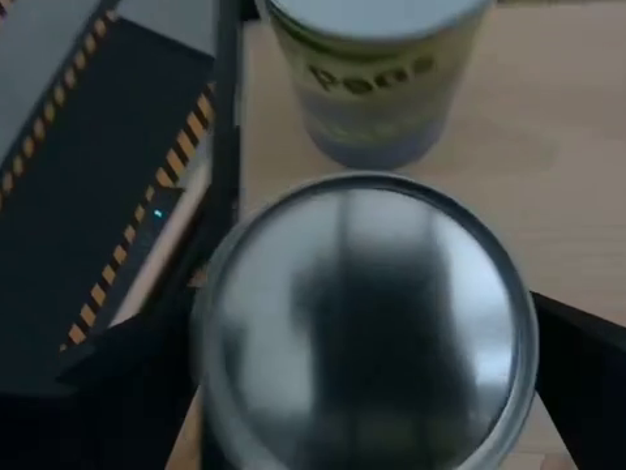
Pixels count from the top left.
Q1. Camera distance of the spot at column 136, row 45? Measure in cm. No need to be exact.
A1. 138 cm or so.

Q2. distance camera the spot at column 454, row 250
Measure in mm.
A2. Looks like 86 mm.

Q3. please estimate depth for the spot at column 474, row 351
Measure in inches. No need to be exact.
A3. About 3 in from the camera.

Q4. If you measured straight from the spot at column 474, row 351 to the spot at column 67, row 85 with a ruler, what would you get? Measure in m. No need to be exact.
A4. It's about 1.61 m.

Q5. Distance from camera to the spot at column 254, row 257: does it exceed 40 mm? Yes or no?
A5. Yes.

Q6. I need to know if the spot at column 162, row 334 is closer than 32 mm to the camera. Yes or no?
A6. No.

